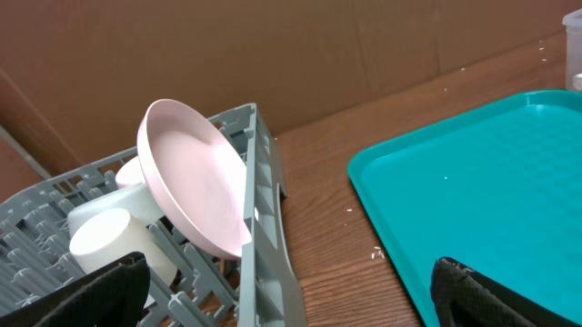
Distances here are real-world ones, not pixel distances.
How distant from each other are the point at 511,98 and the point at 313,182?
11.72 inches

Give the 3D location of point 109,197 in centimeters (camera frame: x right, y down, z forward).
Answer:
(-21.0, 3.8, 33.8)

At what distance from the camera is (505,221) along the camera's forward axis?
0.268 metres

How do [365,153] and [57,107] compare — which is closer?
[365,153]

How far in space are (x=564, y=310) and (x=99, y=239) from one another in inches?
14.34

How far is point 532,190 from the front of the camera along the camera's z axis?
0.936 ft

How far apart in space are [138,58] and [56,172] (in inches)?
14.50

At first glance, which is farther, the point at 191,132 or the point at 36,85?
the point at 36,85

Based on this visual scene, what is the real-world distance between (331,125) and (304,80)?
105mm

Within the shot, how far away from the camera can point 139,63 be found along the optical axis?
0.553 metres

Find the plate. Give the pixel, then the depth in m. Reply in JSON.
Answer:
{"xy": [190, 185], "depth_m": 0.283}

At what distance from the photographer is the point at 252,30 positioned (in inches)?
20.48

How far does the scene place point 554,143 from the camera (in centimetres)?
32.7

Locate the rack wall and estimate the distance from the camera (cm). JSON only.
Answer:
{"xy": [264, 237], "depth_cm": 23.8}

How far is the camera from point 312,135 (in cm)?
55.6

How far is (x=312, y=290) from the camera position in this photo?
0.921ft

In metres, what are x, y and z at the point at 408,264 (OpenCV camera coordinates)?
(0.106, 0.091, 0.265)

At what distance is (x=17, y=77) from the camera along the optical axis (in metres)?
0.563

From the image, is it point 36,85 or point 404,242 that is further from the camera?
point 36,85
